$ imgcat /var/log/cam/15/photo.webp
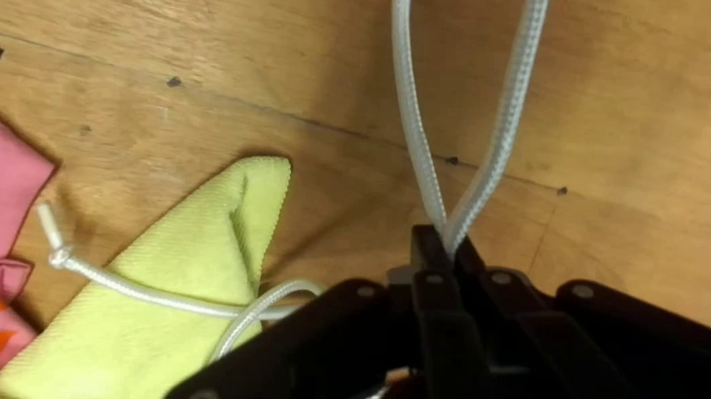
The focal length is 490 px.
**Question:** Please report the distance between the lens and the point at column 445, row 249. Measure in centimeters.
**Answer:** 15.0 cm

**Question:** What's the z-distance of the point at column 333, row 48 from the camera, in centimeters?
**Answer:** 23.7 cm

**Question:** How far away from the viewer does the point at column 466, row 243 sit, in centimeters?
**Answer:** 15.3 cm

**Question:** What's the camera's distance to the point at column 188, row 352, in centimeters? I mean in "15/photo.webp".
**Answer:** 24.9 cm

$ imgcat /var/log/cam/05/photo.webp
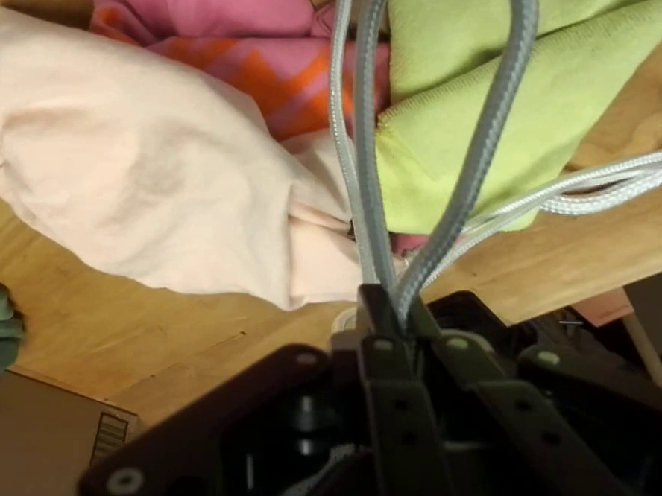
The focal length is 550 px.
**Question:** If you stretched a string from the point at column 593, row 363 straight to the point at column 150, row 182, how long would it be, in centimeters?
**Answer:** 22.1 cm

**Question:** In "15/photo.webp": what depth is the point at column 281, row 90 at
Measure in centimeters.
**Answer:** 23.8 cm

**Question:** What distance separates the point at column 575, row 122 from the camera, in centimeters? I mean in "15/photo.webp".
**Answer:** 26.9 cm

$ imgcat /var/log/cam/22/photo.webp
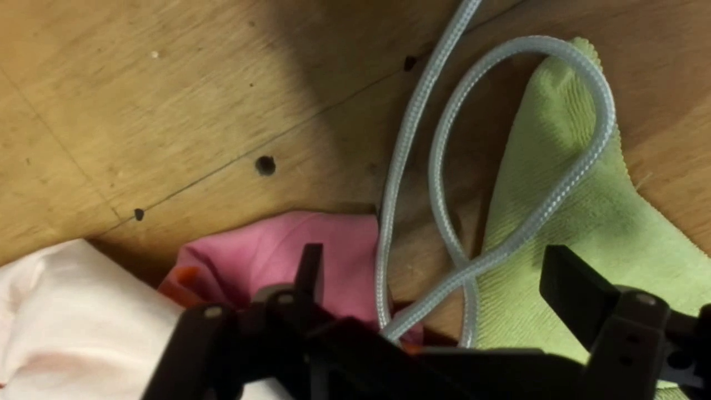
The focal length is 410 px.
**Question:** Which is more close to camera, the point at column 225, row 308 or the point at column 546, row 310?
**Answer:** the point at column 225, row 308

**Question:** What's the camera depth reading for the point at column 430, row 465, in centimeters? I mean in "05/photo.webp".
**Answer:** 8.2 cm

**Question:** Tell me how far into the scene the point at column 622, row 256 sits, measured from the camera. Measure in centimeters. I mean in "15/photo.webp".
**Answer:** 29.9 cm

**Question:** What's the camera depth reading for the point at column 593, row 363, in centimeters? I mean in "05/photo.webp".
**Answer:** 12.4 cm

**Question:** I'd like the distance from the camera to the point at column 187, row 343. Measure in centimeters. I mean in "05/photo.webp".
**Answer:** 52.9 cm

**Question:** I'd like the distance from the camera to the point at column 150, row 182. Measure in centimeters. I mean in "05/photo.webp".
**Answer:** 27.5 cm

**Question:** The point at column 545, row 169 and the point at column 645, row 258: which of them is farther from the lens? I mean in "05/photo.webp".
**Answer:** the point at column 645, row 258

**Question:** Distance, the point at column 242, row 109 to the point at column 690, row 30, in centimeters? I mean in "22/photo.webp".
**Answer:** 18.2 cm

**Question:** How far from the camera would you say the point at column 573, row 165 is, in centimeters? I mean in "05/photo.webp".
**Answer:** 37.4 cm

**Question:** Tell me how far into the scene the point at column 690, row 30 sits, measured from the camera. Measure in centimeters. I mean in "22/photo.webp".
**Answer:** 15.6 cm

